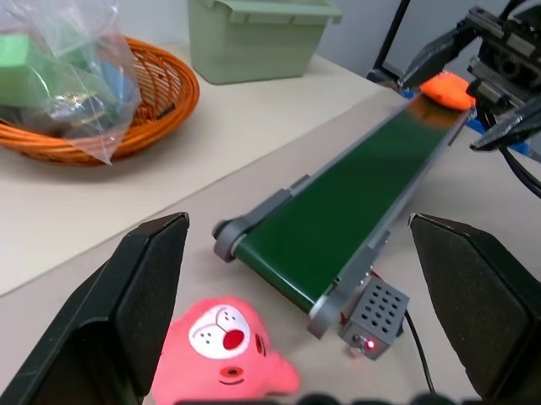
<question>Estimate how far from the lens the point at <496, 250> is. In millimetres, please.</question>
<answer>approx. 72 millimetres</answer>
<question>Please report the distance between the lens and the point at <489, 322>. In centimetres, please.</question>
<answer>approx. 6.7 centimetres</answer>
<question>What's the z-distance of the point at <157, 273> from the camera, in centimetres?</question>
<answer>approx. 7.5 centimetres</answer>
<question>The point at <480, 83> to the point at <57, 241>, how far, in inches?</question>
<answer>approx. 14.6 inches</answer>
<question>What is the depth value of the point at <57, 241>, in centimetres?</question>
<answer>approx. 30.8 centimetres</answer>
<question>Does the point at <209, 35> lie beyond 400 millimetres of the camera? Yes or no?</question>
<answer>yes</answer>
